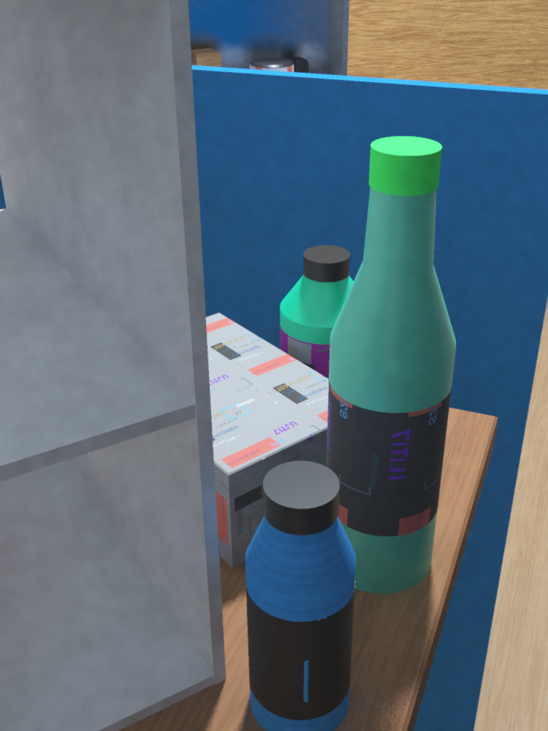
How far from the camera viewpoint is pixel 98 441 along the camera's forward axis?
30.2 centimetres

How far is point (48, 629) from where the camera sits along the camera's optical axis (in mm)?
419

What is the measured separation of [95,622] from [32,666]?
0.121ft

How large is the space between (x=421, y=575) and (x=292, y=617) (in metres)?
0.141

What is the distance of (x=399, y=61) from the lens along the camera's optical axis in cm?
374.5

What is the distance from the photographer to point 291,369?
1.710 ft

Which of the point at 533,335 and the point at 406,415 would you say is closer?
the point at 406,415

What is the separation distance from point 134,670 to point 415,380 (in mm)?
190

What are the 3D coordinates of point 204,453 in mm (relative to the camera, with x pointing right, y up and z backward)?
(-27, -35, -330)

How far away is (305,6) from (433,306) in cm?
144.0

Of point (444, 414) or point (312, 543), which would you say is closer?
point (312, 543)

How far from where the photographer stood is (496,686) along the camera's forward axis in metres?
1.435

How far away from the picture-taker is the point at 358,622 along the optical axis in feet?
1.408

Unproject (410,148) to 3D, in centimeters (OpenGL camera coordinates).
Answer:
(5.7, 9.1, -35.2)

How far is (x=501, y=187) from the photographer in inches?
31.04

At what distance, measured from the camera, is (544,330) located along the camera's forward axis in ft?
8.392

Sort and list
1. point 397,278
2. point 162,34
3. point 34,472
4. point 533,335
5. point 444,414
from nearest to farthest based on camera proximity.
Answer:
point 162,34
point 397,278
point 444,414
point 34,472
point 533,335

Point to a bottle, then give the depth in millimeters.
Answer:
(392, 375), 379 millimeters
